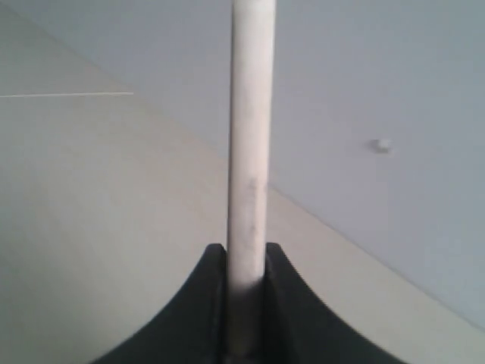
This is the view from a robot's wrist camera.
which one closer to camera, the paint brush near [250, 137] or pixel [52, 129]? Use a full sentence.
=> Of the two, the paint brush near [250, 137] and pixel [52, 129], the one nearest the camera is the paint brush near [250, 137].
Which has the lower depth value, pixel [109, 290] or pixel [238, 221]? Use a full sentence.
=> Between pixel [109, 290] and pixel [238, 221], the one that comes first in depth is pixel [238, 221].
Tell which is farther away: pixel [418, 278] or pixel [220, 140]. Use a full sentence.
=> Checking pixel [418, 278] against pixel [220, 140], the farther from the camera turns out to be pixel [220, 140].
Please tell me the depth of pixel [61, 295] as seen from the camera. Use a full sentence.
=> Judging by eye, pixel [61, 295] is 30.1 centimeters from the camera.
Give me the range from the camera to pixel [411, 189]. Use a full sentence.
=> Relative to the camera, pixel [411, 189] sits at a depth of 40.2 centimeters.
